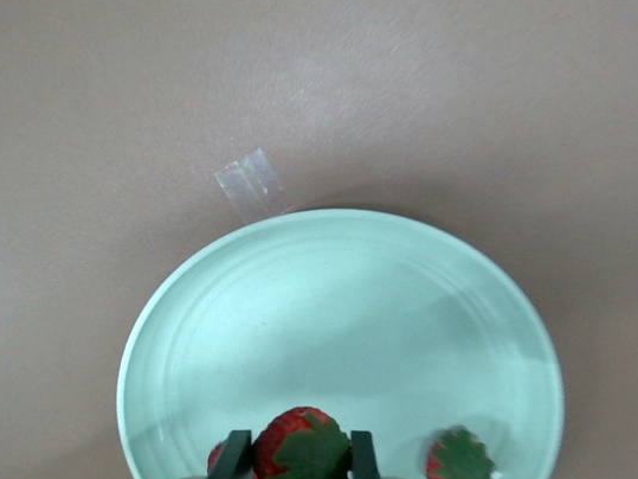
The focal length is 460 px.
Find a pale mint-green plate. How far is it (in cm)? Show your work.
Location: (367, 317)
Edge pixels: (125, 348), (559, 371)
Span in the image = √((559 − 125)² + (371 − 348)²) = 435 px
Actual span ≈ 18.5 cm
Distance = focal length × actual span ÷ span in the image = 460 × 18.5 ÷ 435 = 19.6 cm
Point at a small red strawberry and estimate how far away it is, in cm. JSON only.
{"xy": [302, 449], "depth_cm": 14.3}
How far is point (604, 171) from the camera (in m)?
0.20
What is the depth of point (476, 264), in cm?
18.6
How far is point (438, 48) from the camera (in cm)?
18.6
